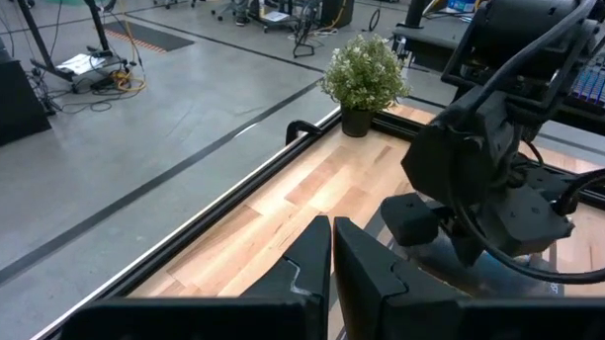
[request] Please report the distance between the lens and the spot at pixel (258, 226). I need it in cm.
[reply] Depth: 53.4 cm.
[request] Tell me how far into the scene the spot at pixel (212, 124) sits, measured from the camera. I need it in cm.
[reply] Roughly 242.2 cm from the viewpoint.
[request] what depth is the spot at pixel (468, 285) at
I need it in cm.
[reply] Close to 45.3 cm.
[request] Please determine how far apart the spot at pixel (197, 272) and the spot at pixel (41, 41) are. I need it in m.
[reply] Roughly 3.181 m.
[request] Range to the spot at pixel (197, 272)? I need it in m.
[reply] That's 0.459 m.
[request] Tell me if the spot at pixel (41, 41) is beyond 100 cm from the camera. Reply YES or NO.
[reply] YES
